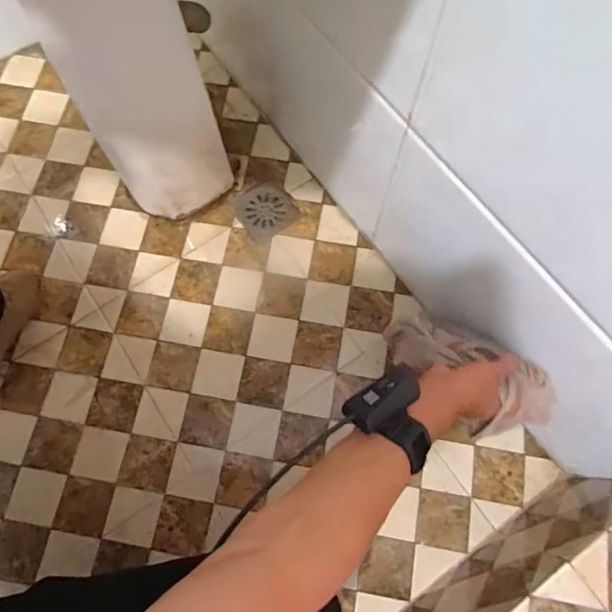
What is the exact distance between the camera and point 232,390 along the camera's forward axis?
0.68 metres

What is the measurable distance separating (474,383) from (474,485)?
0.25 m

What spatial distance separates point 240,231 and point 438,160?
0.40 meters

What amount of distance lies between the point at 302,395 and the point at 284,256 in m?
0.23

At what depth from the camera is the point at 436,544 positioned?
0.61 meters

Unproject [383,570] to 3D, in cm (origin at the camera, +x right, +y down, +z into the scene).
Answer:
(10.5, 35.9, 60.8)

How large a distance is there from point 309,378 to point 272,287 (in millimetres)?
161

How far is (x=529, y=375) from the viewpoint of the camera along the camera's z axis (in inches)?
20.34

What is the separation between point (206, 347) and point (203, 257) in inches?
6.08

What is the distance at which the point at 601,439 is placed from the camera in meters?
0.58

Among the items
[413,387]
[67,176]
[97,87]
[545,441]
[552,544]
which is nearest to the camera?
[413,387]

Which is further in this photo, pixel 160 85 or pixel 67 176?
pixel 67 176

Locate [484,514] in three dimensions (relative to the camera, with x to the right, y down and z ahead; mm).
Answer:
(248, 289, 622)

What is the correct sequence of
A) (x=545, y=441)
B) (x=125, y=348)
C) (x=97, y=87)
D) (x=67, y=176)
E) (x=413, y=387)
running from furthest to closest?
(x=67, y=176)
(x=125, y=348)
(x=545, y=441)
(x=97, y=87)
(x=413, y=387)

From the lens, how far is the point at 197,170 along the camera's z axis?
0.68 metres

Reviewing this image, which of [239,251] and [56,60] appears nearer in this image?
[56,60]

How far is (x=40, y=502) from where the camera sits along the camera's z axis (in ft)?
2.09

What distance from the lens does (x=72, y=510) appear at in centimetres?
63.3

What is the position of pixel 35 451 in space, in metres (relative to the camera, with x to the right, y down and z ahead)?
(-0.398, 0.213, 0.660)

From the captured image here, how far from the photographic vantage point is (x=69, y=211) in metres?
0.77

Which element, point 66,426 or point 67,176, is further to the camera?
point 67,176

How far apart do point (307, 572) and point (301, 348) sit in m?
0.43

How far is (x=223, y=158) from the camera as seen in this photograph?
69.3 centimetres
